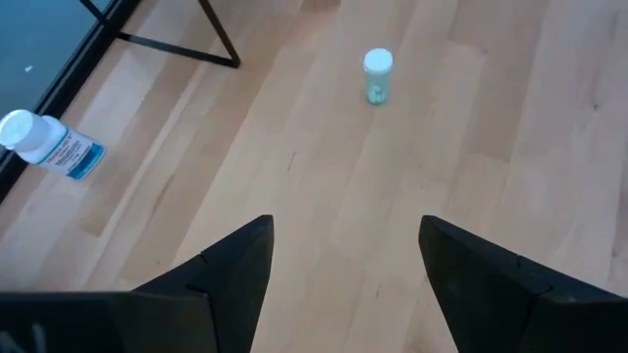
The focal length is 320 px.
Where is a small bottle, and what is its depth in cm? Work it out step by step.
Location: (49, 145)
Edges: (38, 164), (59, 122)
Size in pixels = √((59 − 38)² + (164 − 122)²) = 47 px
Physical size ≈ 4.8 cm
Distance = focal length × physical size / size in pixels = 320 × 4.8 / 47 = 32.7 cm
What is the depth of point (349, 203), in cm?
31.9
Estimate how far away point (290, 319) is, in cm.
29.1
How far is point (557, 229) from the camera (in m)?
0.284
